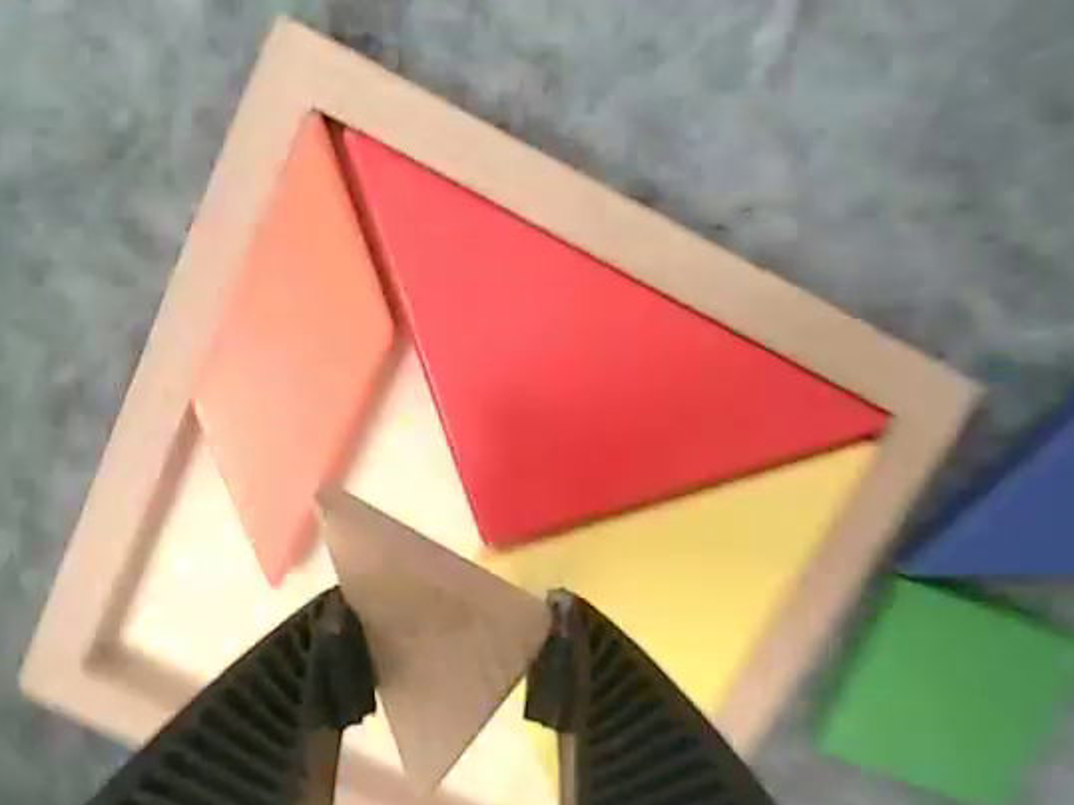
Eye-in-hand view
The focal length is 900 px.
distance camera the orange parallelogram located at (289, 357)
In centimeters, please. The depth is 14.5cm.
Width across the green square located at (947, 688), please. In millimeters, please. Best guess: 37mm.
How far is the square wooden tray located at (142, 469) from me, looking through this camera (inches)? It's about 6.0in away.
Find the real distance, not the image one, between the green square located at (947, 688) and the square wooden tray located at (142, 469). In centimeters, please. That's roughly 14.2cm.
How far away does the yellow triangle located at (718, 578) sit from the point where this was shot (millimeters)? Around 151mm.
